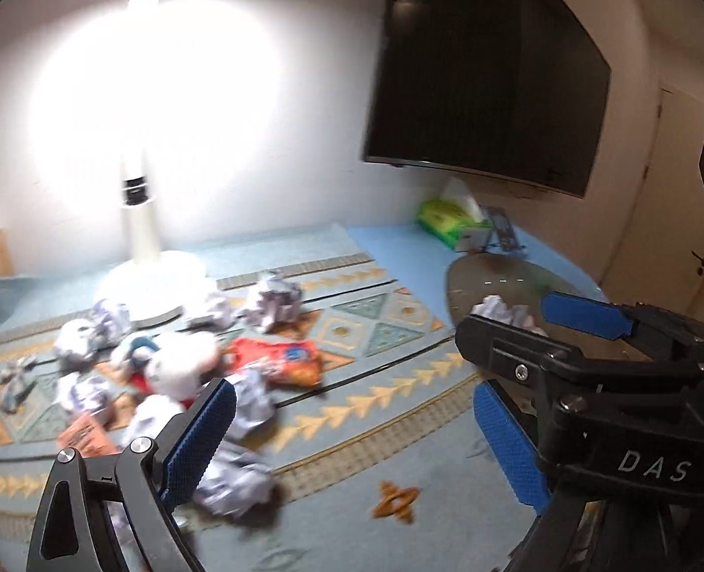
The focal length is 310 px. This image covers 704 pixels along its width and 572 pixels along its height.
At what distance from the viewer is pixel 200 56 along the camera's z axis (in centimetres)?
28.2

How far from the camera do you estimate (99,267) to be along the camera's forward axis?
352 millimetres

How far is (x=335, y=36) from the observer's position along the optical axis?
1.135ft

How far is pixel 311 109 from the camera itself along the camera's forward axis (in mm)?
410

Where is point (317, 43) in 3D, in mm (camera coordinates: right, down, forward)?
(-50, -360, 344)

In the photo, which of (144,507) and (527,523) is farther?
(527,523)

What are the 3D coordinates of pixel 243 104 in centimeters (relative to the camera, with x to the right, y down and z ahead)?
(-15.2, -25.7, 35.7)

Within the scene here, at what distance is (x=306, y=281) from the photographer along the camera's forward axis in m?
0.410

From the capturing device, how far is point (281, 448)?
0.216 metres

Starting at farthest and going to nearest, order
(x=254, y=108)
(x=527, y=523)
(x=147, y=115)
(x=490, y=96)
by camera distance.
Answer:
(x=490, y=96)
(x=254, y=108)
(x=147, y=115)
(x=527, y=523)

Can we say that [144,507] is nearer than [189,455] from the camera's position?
Yes

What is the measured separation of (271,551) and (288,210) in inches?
18.32

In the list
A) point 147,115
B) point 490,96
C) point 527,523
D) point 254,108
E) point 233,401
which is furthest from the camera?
point 490,96

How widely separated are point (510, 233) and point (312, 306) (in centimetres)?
39.8

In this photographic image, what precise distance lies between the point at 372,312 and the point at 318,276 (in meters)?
0.098

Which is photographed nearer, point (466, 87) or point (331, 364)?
point (331, 364)

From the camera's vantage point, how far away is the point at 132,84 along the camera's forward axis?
21.5cm

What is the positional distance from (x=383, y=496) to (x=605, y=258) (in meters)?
2.430

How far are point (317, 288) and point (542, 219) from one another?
92.6 cm

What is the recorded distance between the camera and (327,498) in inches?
7.31

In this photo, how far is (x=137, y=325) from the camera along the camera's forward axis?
0.279m

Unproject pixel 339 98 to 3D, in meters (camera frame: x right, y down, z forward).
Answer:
(-0.020, -0.297, 0.419)

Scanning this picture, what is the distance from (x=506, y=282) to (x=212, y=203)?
1.476ft
